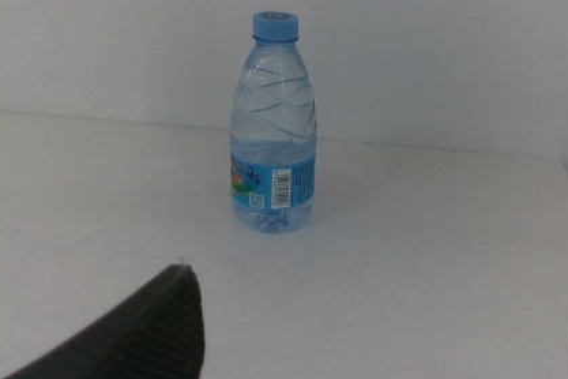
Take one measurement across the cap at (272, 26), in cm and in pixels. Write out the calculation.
Real size ≈ 3.0 cm
Edge pixels: (254, 26), (297, 26)
Apparent size = 297 - 254 = 43 px
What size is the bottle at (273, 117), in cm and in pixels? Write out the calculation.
Real size ≈ 16.8 cm
Edge pixels: (273, 11), (273, 232)
Apparent size = 232 - 11 = 221 px
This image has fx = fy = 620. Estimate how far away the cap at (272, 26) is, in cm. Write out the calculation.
Depth = focal length × real size / apparent size = 620 × 3.0 / 43 = 43.3 cm
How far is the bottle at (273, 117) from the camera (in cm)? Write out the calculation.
Depth = focal length × real size / apparent size = 620 × 16.8 / 221 = 47.1 cm
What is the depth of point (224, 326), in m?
0.382
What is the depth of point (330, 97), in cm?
64.4
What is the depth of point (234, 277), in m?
0.426
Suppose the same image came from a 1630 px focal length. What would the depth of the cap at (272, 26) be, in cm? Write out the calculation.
Depth = focal length × real size / apparent size = 1630 × 3.0 / 43 = 113.7 cm
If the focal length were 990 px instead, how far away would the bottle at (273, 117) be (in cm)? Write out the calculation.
Depth = focal length × real size / apparent size = 990 × 16.8 / 221 = 75.3 cm
